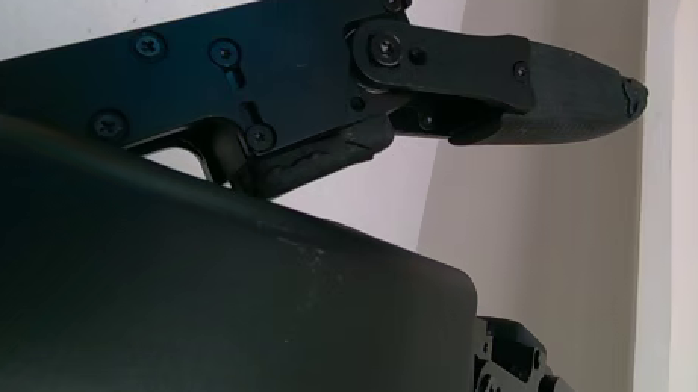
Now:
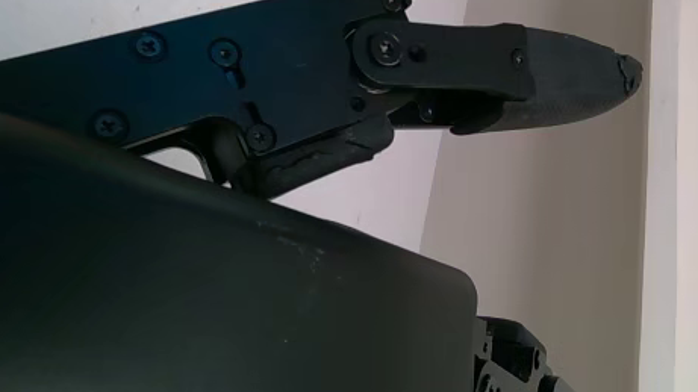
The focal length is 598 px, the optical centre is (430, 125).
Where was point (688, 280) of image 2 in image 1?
[681, 294]
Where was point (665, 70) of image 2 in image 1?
[659, 84]
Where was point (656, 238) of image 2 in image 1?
[650, 251]
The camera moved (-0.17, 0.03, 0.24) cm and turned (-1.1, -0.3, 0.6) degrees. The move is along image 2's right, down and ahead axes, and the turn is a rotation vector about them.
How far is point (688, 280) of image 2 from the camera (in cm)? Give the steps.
Match in image 1: (681, 294)
Lens distortion: small
With the camera's turn undone = (681, 294) rotated by (1.1, 0.3, -0.6) degrees = (685, 279)
Disparity in x = 685 - 688 = -3 px, too small to triangulate
Depth by eye ≈ 63.2 cm
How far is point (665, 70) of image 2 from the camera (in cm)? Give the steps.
Match in image 1: (659, 84)
Lens distortion: small
With the camera's turn undone = (659, 84) rotated by (1.1, 0.3, -0.6) degrees = (662, 70)
Disparity in x = 662 - 665 = -3 px, too small to triangulate
Depth by eye ≈ 65.8 cm
